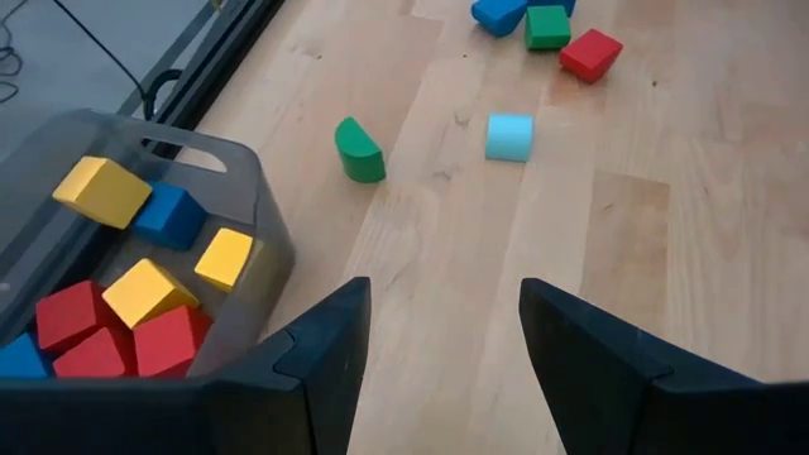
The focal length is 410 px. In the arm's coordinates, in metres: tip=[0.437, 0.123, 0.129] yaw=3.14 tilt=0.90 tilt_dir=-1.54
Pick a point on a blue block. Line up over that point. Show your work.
Blue block: at (170, 220)
Spot straight below the gripper: (439, 392)
Gap right in the picture ≈ -0.160 m
Gap up in the picture ≈ 0.095 m
Picture right, in the arm's axes = (cos(yaw), sin(yaw)) = (cos(3.14), sin(3.14)) = (-1.000, 0.002)
Picture up, in the arm's axes = (-sin(yaw), cos(yaw)) = (-0.002, -1.000)
Move = gap right × picture right + gap up × picture up = -0.160 × (-1.000, 0.002) + 0.095 × (-0.002, -1.000) = (0.160, -0.095) m
New position = tip + move = (0.437, 0.123) + (0.160, -0.095) = (0.597, 0.028) m
Distance to move = √(0.160² + (-0.095)²) = 0.186 m
Already lined up (within 0.02 m)? 0.186 ≥ 0.02, so no
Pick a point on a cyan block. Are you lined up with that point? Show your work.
Cyan block: at (510, 137)
Spot straight below the gripper: (439, 392)
Gap right in the picture ≈ 0.055 m
Gap up in the picture ≈ 0.159 m
Picture right, in the arm's axes = (cos(yaw), sin(yaw)) = (cos(3.14), sin(3.14)) = (-1.000, 0.002)
Picture up, in the arm's axes = (-sin(yaw), cos(yaw)) = (-0.002, -1.000)
Move = gap right × picture right + gap up × picture up = 0.055 × (-1.000, 0.002) + 0.159 × (-0.002, -1.000) = (-0.055, -0.159) m
New position = tip + move = (0.437, 0.123) + (-0.055, -0.159) = (0.382, -0.036) m
Distance to move = √((-0.055)² + (-0.159)²) = 0.168 m
Lined up (within 0.02 m)? 0.168 ≥ 0.02, so no
